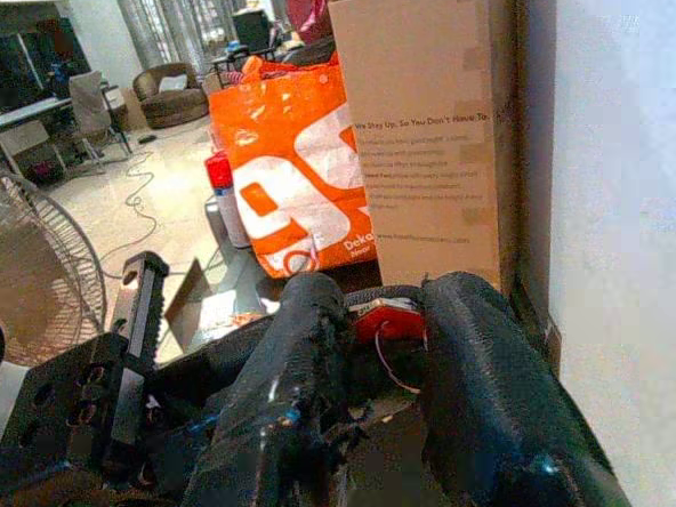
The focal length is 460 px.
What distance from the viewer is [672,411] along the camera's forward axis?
31.9cm

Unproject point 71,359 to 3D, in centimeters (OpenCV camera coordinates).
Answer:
(-7.4, 2.9, 12.8)

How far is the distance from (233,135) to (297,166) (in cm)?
11.1

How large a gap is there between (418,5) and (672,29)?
246mm

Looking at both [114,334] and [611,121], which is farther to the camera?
[611,121]

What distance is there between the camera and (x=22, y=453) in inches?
4.27

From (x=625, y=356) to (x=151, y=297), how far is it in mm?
389

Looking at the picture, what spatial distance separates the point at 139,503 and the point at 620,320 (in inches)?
15.29

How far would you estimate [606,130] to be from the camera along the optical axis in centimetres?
35.8

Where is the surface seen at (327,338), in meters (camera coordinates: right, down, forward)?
(-0.002, 0.014, 0.077)

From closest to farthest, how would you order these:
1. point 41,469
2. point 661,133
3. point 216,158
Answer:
1. point 41,469
2. point 661,133
3. point 216,158

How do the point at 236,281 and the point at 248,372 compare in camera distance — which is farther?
the point at 236,281

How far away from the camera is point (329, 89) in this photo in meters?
0.628

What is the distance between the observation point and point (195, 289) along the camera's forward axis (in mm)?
825

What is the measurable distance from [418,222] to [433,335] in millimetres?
482

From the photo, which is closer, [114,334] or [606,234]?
[114,334]

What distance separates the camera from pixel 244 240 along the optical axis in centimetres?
89.3

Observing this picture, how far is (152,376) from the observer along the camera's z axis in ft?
0.422

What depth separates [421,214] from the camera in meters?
0.545

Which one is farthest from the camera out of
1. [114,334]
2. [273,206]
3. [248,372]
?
[273,206]

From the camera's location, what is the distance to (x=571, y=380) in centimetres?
51.8

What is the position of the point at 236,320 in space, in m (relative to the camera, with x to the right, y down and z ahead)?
(-0.157, 0.104, 0.714)

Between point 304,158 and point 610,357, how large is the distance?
46.4 cm
